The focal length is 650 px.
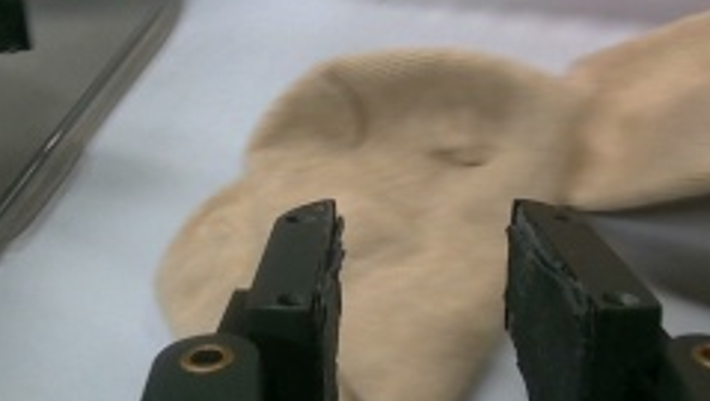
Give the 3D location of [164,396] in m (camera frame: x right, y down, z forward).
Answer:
(-0.019, 0.020, 0.064)

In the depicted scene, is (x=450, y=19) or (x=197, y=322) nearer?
(x=197, y=322)

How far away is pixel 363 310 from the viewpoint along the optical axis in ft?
0.474

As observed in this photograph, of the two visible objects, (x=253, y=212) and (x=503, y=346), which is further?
(x=253, y=212)

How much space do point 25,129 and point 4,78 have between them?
0.169 feet

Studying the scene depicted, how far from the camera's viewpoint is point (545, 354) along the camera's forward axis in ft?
0.261

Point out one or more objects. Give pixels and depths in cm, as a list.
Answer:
- sock [429, 161]: 15.5 cm

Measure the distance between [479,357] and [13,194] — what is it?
18.2 cm

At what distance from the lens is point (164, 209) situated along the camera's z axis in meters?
0.204

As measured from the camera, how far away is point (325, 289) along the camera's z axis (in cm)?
8.1

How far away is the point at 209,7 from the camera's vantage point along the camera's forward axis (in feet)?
0.896

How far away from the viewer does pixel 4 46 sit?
0.695 feet

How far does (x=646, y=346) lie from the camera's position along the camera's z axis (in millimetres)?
69

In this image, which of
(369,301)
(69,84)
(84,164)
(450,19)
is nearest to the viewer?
(369,301)

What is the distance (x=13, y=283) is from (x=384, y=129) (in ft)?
0.449

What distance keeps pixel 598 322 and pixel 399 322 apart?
74mm

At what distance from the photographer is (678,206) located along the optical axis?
0.138 metres

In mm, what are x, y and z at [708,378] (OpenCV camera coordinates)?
(36, 18, 63)
